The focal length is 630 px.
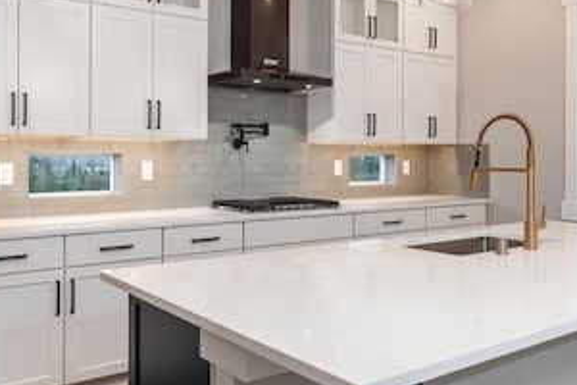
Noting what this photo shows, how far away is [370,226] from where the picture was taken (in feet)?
14.0

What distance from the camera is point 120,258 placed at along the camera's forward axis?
10.6 feet

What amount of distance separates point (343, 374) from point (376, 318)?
0.36 m

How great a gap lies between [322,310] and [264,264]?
1.96 feet

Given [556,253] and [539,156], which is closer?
[556,253]

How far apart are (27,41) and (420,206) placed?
2.83 meters

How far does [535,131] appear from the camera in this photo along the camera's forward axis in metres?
4.68

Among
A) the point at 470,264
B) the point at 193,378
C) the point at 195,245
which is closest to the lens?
the point at 193,378

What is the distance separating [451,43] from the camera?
509 centimetres

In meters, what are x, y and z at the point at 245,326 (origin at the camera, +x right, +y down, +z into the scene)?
(-0.09, 0.28, 1.36)

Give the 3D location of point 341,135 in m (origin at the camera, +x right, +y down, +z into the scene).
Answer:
(0.37, -0.41, 4.45)

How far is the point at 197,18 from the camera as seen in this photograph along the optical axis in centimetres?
369

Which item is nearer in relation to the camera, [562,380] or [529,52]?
[562,380]

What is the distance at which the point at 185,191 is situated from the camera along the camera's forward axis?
4053mm

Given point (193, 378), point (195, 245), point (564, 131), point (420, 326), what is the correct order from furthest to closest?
point (564, 131) → point (195, 245) → point (193, 378) → point (420, 326)

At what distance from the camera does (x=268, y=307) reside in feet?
5.02

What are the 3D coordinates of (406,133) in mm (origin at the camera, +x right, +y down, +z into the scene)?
(902, -455, 4820)

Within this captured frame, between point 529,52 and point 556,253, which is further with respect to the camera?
point 529,52

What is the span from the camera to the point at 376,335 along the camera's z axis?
4.33 ft

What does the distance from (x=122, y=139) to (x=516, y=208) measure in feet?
9.78

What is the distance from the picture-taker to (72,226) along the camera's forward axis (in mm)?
3130

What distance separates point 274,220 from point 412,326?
2.43 metres

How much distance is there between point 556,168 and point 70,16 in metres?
3.42
